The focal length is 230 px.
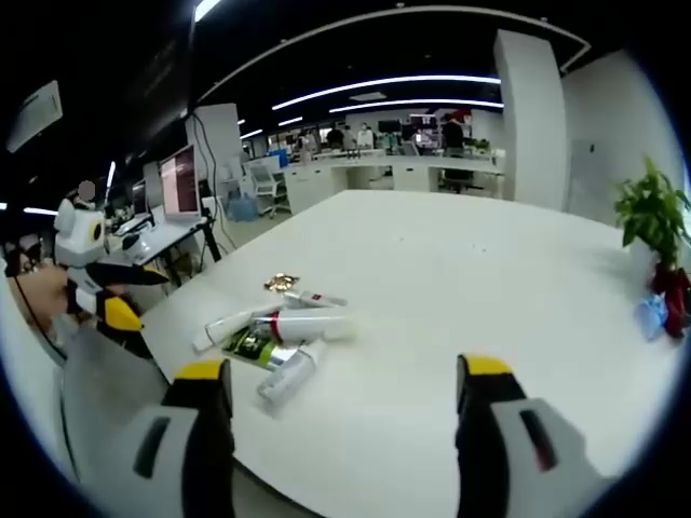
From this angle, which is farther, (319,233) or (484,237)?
(319,233)

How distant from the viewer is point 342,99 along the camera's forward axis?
15.247 ft

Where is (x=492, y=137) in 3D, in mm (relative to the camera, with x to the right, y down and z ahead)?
(3855, -3115, 4288)

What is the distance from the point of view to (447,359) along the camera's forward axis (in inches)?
10.33

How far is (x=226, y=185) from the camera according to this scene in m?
3.65

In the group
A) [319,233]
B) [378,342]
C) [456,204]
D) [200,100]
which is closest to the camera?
[378,342]

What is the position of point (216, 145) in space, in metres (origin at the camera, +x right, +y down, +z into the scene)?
(-2.607, -2.325, 3.704)

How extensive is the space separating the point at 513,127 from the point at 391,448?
2.84m

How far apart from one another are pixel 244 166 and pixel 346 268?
3.70m

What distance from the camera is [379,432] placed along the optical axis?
0.19 metres

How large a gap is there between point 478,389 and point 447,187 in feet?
11.41

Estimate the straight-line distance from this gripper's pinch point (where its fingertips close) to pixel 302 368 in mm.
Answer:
167

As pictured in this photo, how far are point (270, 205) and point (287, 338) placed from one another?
354.6 cm

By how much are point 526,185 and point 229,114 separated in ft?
17.79

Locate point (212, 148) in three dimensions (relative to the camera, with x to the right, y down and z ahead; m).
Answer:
(-2.670, -2.236, 3.653)

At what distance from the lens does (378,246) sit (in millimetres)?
585

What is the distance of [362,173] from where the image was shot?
129.09 inches

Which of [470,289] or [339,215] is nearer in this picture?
[470,289]

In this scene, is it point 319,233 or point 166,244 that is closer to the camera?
point 166,244

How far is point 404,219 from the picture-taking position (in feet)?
2.42

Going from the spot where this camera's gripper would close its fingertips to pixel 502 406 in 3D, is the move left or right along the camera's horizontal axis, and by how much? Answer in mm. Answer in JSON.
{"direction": "right", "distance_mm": 43}

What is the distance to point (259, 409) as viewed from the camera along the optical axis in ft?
0.74

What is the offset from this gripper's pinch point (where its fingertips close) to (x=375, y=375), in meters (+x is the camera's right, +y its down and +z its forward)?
(0.030, 0.096, 0.136)

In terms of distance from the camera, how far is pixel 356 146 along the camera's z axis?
4803mm

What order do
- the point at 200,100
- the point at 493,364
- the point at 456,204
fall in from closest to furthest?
the point at 493,364 → the point at 456,204 → the point at 200,100

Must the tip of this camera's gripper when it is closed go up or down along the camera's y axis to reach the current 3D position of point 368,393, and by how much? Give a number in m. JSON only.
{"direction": "down", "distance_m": 0.110}

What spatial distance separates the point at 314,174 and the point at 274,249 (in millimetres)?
2352
